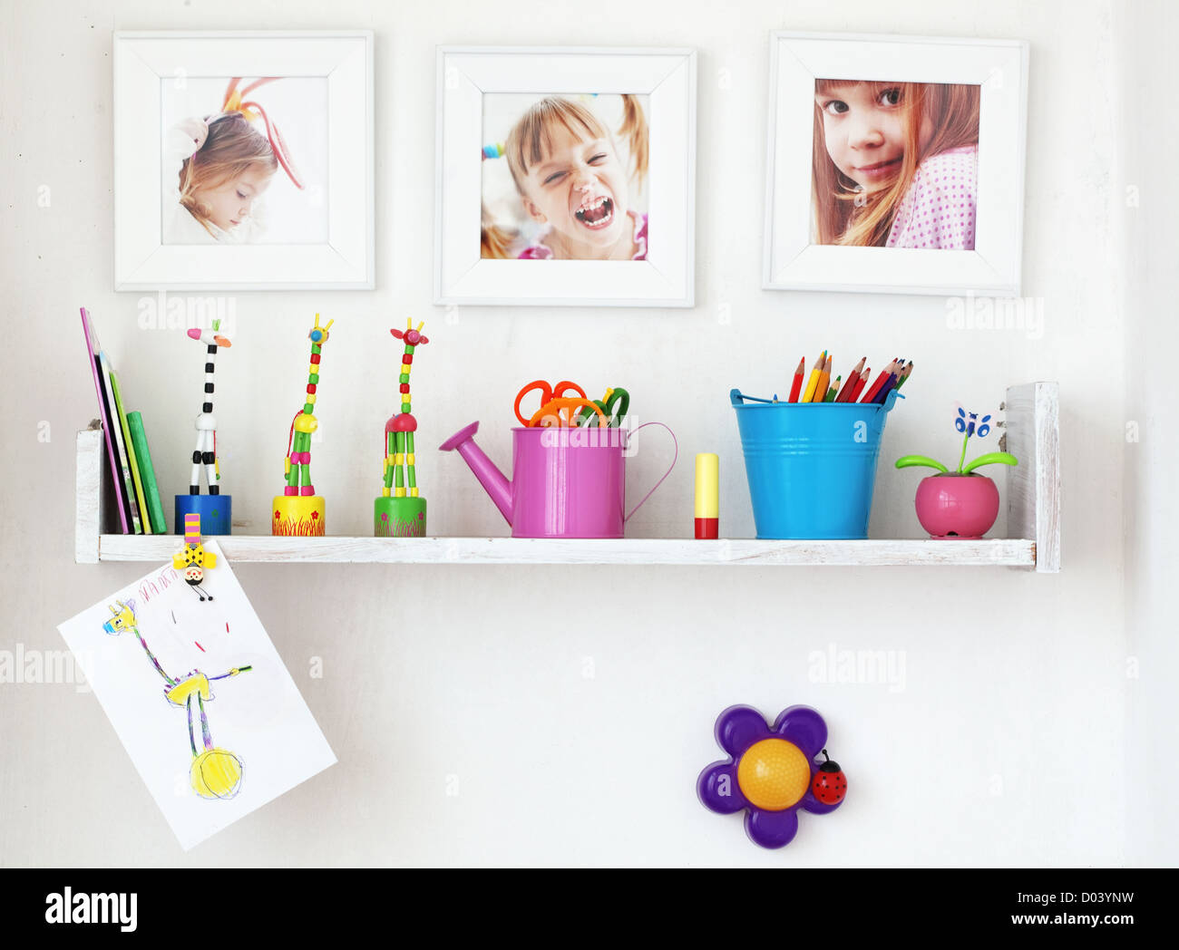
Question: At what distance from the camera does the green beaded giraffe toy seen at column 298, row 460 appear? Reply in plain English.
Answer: The camera sees the green beaded giraffe toy seen at column 298, row 460 at a depth of 130.9 cm.

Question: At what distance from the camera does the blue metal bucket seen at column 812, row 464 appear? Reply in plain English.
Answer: The camera sees the blue metal bucket seen at column 812, row 464 at a depth of 128.3 cm.

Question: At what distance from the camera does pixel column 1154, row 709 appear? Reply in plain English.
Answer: The camera sees pixel column 1154, row 709 at a depth of 134.9 cm.

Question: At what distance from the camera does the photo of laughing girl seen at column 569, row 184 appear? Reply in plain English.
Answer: The camera sees the photo of laughing girl seen at column 569, row 184 at a depth of 137.5 cm.

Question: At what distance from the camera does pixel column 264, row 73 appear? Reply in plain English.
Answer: The camera sees pixel column 264, row 73 at a depth of 137.3 cm.

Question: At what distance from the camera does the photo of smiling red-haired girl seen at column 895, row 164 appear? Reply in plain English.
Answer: The camera sees the photo of smiling red-haired girl seen at column 895, row 164 at a depth of 138.4 cm.

